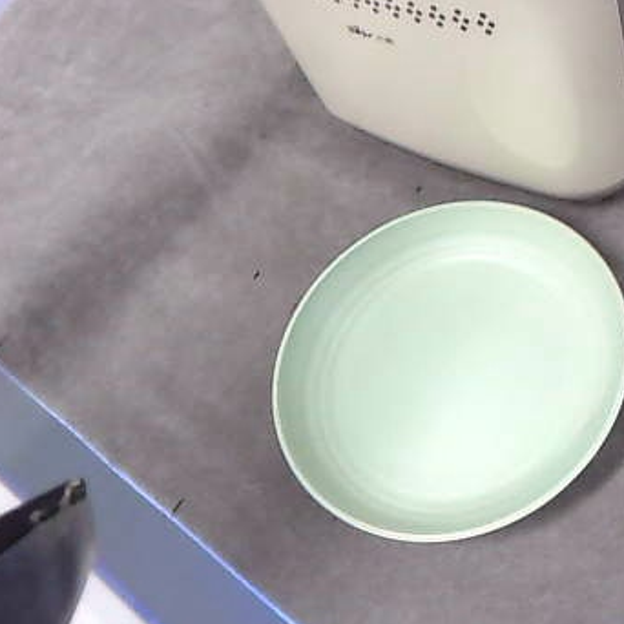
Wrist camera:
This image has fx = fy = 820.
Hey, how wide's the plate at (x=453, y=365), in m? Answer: About 0.196 metres, judging by the image.
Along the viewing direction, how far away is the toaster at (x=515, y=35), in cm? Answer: Approximately 36.1 centimetres.
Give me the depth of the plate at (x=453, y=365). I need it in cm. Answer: Maybe 45.4 centimetres.
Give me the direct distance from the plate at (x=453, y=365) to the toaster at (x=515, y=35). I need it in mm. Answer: Around 175 millimetres.
